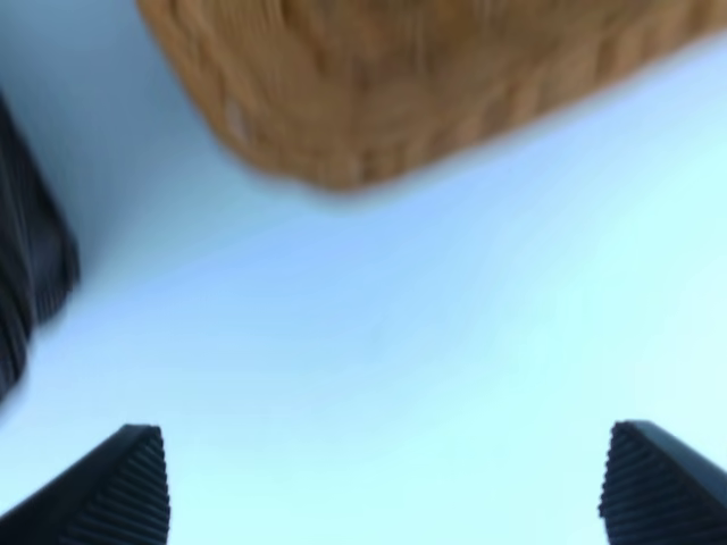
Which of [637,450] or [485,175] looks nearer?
[637,450]

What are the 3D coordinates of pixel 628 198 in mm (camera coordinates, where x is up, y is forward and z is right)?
(25, 224, 83)

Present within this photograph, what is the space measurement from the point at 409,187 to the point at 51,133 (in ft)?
0.377

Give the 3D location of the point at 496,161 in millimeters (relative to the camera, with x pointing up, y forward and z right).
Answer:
(37, 223, 40)

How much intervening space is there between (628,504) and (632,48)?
3.93 inches

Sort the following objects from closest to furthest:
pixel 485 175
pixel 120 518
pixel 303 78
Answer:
pixel 120 518 → pixel 303 78 → pixel 485 175

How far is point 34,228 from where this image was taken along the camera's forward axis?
0.681 feet

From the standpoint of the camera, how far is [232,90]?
6.35 inches

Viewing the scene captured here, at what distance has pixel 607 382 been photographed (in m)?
0.233

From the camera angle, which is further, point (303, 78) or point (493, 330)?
point (493, 330)

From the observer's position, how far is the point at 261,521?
0.791ft

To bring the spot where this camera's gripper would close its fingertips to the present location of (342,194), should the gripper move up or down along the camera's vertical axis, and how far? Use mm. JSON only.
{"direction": "up", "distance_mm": 50}

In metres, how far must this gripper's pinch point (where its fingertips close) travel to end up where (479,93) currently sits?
0.086

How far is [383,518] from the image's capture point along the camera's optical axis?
0.789 feet

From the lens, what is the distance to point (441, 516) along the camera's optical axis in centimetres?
24.0

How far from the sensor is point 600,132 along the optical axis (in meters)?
0.221

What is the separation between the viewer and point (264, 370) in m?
0.233

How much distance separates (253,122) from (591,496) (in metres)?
0.171

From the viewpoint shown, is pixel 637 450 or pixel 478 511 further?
pixel 478 511

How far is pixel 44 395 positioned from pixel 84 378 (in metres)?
0.015

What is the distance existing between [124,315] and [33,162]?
5.5 centimetres

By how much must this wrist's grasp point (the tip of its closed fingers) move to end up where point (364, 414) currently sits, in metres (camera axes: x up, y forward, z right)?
(-0.017, 0.111, -0.006)

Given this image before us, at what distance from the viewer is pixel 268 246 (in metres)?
0.226

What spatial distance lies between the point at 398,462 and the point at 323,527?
0.035m

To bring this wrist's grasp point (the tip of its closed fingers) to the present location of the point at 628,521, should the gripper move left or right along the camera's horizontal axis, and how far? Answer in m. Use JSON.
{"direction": "right", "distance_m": 0.038}

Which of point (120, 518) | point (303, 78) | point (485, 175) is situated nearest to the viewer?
point (120, 518)

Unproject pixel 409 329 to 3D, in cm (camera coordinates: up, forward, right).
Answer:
(-1.8, 23.1, 1.3)
